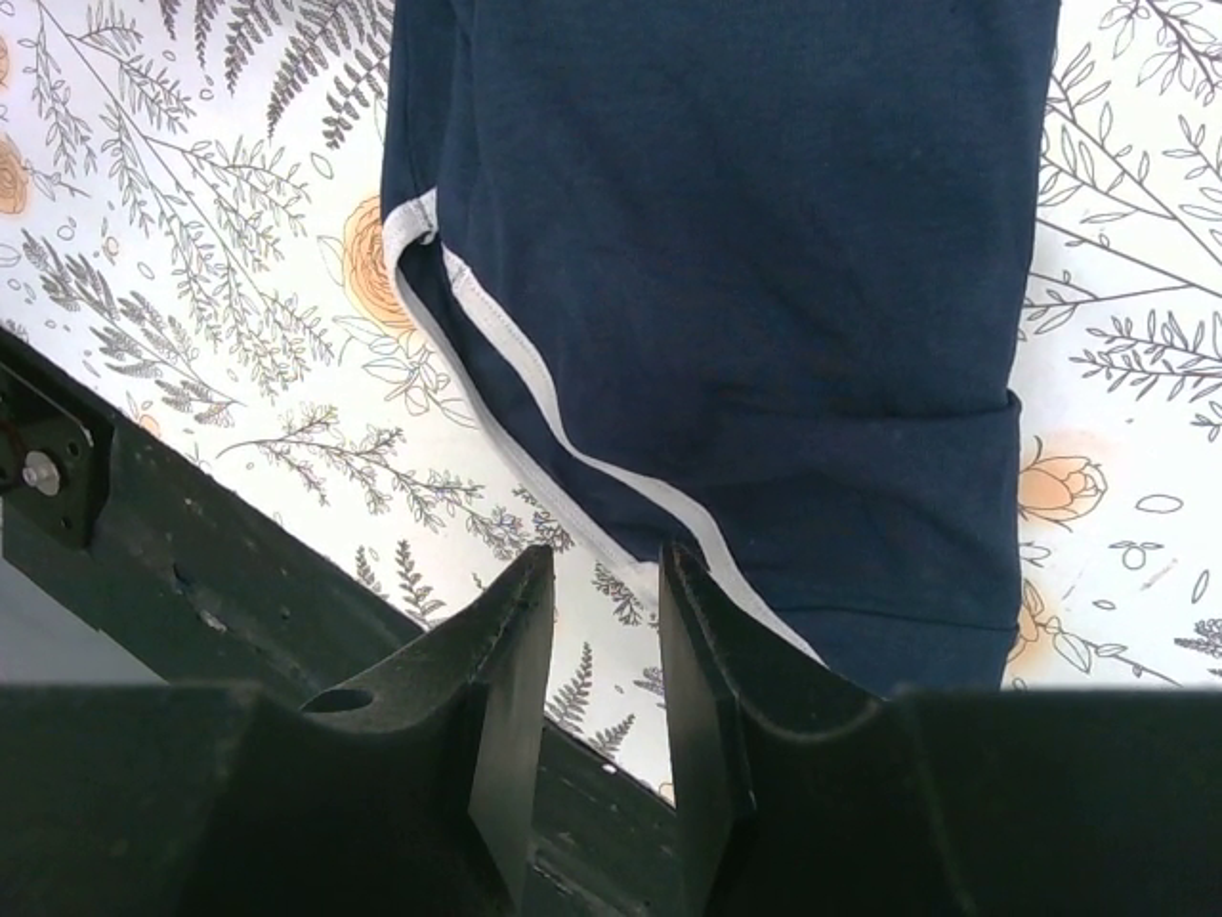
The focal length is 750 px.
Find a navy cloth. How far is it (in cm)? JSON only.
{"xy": [749, 218], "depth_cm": 16.3}
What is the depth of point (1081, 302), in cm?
15.8
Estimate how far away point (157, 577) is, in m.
0.317
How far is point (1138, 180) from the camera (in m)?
0.148
